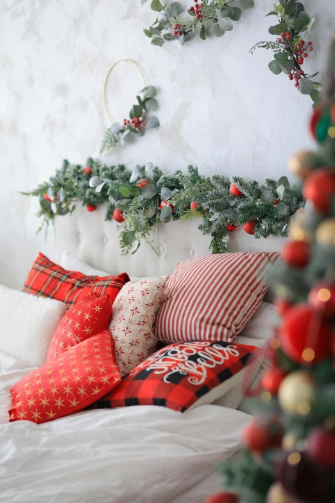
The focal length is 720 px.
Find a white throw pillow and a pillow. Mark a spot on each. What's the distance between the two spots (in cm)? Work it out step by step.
White throw pillow: pixel (136, 321), depth ≈ 263.3 cm
Pillow: pixel (181, 376), depth ≈ 224.5 cm
Gap in the image plane ≈ 20.6 cm
Depth gap = 263.3 - 224.5 = 38.8 cm
Distance = √(gap in the image plane² + depth gap²) = √(20.6² + 38.8²) = 43.9 cm
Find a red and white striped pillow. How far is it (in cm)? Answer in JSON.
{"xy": [212, 297], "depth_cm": 258.1}
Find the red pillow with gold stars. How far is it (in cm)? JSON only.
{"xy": [67, 382], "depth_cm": 237.0}
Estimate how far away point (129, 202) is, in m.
3.131
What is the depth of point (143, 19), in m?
3.152
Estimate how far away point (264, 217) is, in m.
2.667
